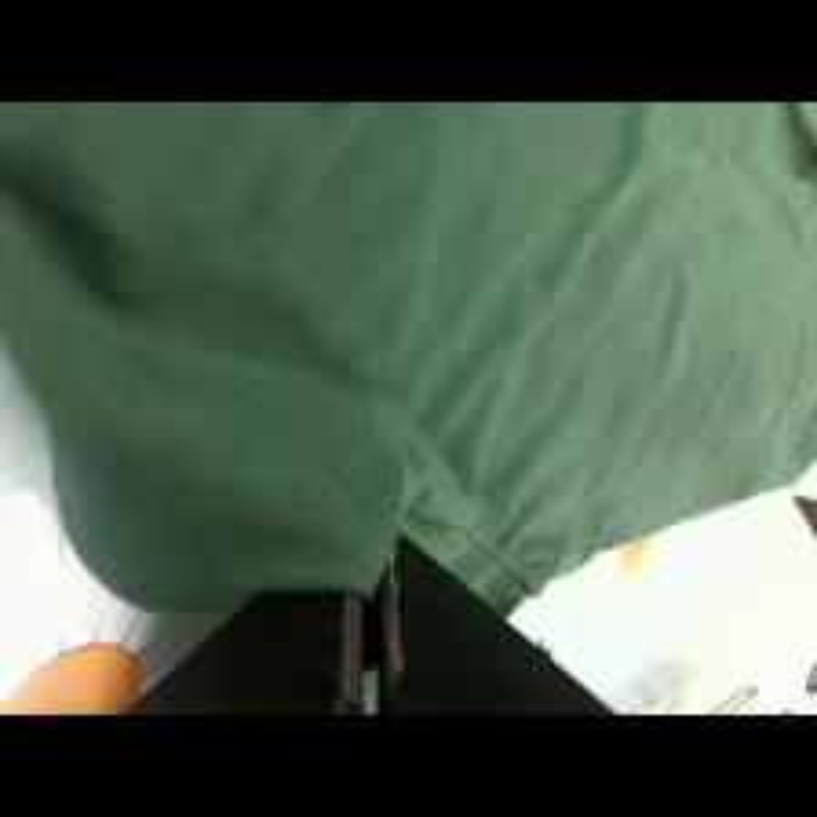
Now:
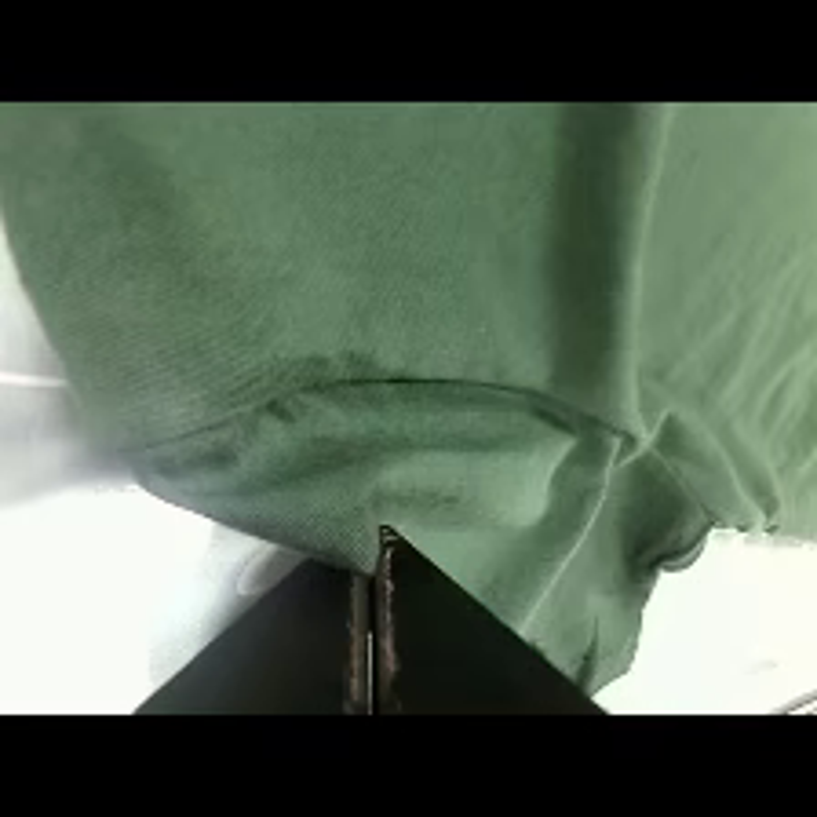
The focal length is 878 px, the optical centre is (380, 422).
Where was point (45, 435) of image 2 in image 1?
out of view
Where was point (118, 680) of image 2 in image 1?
out of view
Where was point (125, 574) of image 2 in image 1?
out of view
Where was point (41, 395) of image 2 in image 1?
out of view
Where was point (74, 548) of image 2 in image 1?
out of view
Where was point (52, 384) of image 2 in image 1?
out of view
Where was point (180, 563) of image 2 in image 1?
out of view
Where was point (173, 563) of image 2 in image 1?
out of view
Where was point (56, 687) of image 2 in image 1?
out of view
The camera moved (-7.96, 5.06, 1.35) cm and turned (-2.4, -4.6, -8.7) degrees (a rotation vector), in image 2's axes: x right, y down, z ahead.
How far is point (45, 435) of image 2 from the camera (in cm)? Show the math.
In image 1: out of view, so can't triangulate
Depth by eye ≈ 14.0 cm
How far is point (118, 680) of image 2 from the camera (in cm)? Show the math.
In image 1: out of view, so can't triangulate
Depth by eye ≈ 17.5 cm
